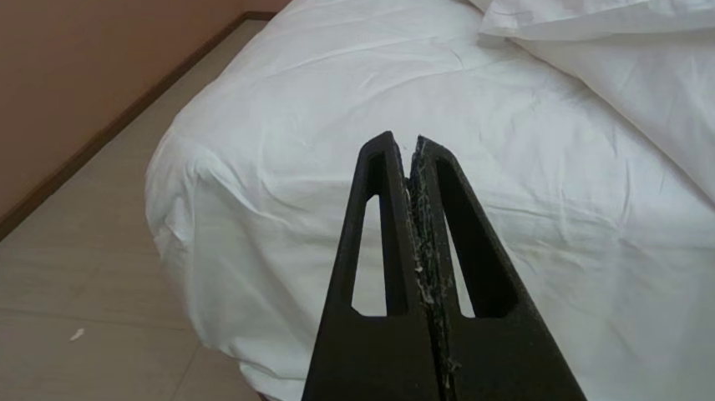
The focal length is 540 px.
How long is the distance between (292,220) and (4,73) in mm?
1096

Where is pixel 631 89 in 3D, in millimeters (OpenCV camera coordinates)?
(229, -93, 437)

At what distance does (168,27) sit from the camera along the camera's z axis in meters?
1.890

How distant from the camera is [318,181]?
17.43 inches

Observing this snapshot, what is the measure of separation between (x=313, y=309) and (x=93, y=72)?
1328 millimetres

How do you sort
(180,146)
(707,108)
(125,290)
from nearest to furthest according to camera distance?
1. (707,108)
2. (180,146)
3. (125,290)

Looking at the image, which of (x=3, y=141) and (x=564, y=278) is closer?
(x=564, y=278)

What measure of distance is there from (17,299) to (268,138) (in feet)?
2.912

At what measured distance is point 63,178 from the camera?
1422 mm

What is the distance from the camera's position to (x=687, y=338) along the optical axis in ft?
1.436

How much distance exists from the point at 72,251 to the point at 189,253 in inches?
33.54

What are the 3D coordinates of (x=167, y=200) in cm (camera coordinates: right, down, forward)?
(-16.9, 0.0, 48.2)

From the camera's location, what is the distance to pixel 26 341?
3.272 ft

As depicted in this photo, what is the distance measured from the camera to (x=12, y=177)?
1259 mm

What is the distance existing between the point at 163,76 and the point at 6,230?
32.74 inches

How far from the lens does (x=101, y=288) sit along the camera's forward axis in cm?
110.8

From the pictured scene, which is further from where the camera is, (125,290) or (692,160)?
(125,290)

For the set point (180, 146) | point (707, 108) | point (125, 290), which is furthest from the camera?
point (125, 290)

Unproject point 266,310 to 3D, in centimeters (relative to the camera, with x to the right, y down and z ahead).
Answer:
(-8.6, 10.4, 51.8)

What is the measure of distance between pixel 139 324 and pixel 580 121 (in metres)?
0.883

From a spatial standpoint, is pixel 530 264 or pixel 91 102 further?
pixel 91 102

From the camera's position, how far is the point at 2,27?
118.9cm

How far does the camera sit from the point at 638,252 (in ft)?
1.337
